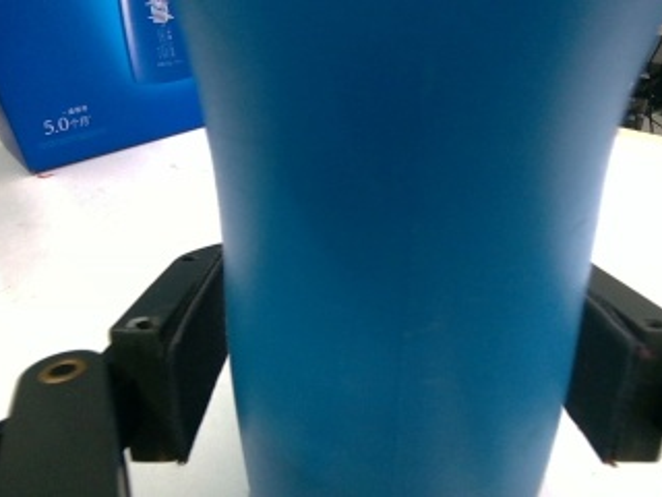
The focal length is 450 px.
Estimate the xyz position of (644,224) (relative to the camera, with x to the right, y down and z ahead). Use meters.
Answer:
(0.175, -0.013, 0.248)

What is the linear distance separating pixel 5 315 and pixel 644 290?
0.29m

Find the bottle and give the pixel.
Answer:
(412, 208)

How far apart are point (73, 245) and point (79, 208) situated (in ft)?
0.16

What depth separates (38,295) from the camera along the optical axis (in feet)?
0.70

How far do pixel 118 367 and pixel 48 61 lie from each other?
1.073 feet

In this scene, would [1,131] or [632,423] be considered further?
[1,131]

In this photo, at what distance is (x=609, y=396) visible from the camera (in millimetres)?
72

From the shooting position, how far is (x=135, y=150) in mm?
369

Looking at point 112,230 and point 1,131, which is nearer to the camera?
point 112,230

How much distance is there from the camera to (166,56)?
36.0cm

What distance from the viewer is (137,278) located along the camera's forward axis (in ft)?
0.73

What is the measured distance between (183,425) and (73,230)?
234 mm

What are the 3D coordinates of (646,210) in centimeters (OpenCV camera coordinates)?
(18.6, -2.3, 26.3)

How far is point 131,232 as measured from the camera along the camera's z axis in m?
0.26

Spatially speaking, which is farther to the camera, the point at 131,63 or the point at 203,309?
the point at 131,63

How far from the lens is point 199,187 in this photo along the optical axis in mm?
306

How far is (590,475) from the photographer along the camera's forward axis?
13.4 centimetres
